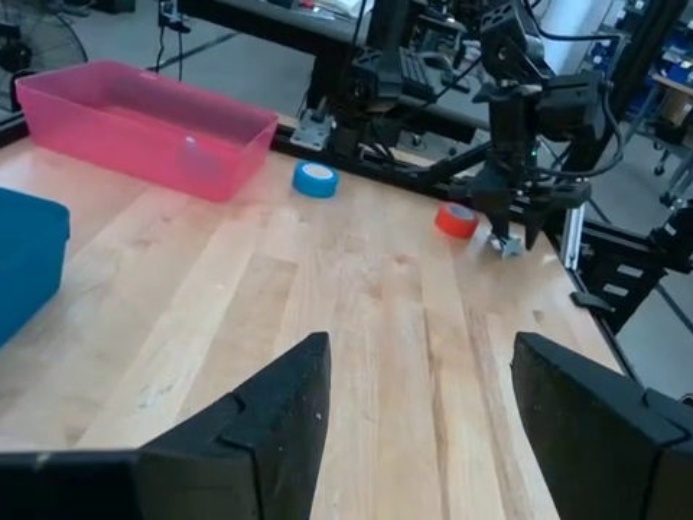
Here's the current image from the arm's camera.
Prompt: Tell me which of the spot at pixel column 462, row 106 and the spot at pixel column 64, row 354 is more distant from the lens. Format: JSON
Response: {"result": "spot at pixel column 462, row 106"}

Prompt: Compared with the spot at pixel column 269, row 475, is the spot at pixel column 455, row 447 closer to the camera? Format: JSON
Response: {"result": false}

Prompt: What's the depth of the spot at pixel column 514, row 152 in this frame (cm)? Format: JSON
Response: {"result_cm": 56.7}

Prompt: Camera-to-spot at pixel column 0, row 124 range (cm)? Format: JSON
Response: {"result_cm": 54.5}

Prompt: Give me the range from the camera to the spot at pixel column 532, row 140. Give it in cm. Format: JSON
Response: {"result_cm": 56.0}

Prompt: Next, the distance between the spot at pixel column 514, row 152 and the spot at pixel column 64, row 354. Give it in cm. Format: JSON
Response: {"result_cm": 50.7}

